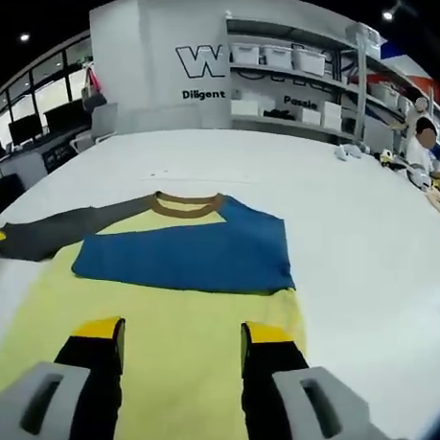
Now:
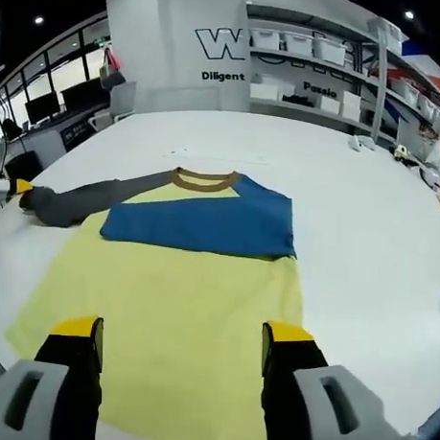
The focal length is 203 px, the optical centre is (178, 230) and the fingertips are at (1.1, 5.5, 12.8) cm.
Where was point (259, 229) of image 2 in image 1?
[250, 259]
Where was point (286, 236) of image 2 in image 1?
[282, 264]
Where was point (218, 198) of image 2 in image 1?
[201, 225]
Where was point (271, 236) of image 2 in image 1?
[265, 266]
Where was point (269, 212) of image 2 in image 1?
[260, 237]
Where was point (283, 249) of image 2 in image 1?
[280, 281]
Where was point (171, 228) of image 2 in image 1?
[150, 263]
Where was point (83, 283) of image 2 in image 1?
[55, 328]
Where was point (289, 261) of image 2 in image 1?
[288, 293]
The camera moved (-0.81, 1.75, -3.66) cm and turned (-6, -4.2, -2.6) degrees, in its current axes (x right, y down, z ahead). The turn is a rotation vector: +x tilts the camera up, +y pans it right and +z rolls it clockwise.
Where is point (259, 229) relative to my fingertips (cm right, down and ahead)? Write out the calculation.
Match in image 1: (250, 259)
Lens distortion: too large to triangulate
Estimated depth ≈ 28.0 cm
Right of the camera ≈ 11.9 cm
Down from the camera ≈ -0.1 cm
From the fingertips = (right, down, depth) − fingertips = (11.9, -0.1, 28.0) − (1.1, 5.5, 12.8) = (10.8, -5.6, 15.2) cm
Is that point where the fingertips would close? no
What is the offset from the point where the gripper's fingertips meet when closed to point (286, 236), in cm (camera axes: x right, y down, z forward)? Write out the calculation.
Match in image 1: (282, 264)
Lens distortion: too large to triangulate
Estimated depth ≈ 26.0 cm
Right of the camera ≈ 15.4 cm
Down from the camera ≈ 0.8 cm
From the fingertips = (right, down, depth) − fingertips = (15.4, 0.8, 26.0) − (1.1, 5.5, 12.8) = (14.3, -4.7, 13.2) cm
Is that point where the fingertips would close? no
